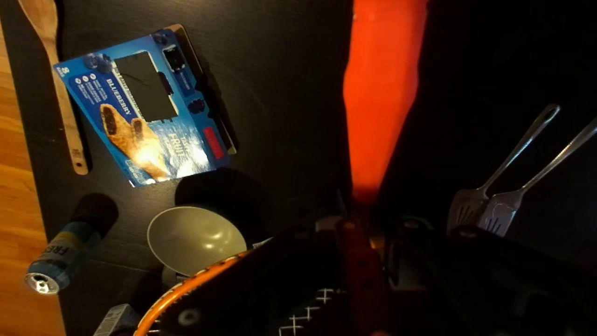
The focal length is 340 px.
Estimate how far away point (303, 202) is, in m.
0.59
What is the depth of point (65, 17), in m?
0.44
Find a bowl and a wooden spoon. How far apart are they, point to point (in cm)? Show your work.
Bowl: pixel (198, 240), depth ~ 62.1 cm
Wooden spoon: pixel (61, 93), depth ~ 49.1 cm
Offset across the image ~ 28.5 cm
Depth offset = 62.1 - 49.1 = 13.0 cm
Total distance = sqrt(offset across the image**2 + depth offset**2) = sqrt(28.5**2 + 13.0**2) = 31.3 cm
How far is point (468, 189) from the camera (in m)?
0.55
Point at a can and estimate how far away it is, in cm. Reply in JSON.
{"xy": [65, 256], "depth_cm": 57.1}
